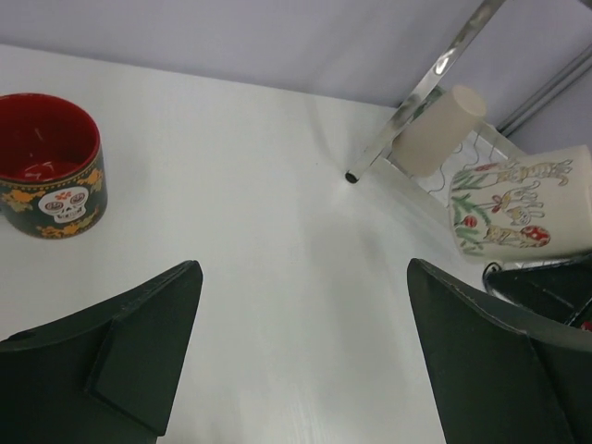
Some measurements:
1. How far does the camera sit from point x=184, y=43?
0.539 meters
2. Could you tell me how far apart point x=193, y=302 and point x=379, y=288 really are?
0.404 meters
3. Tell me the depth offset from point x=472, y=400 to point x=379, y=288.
0.419 meters
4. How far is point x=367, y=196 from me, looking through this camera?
0.590 meters
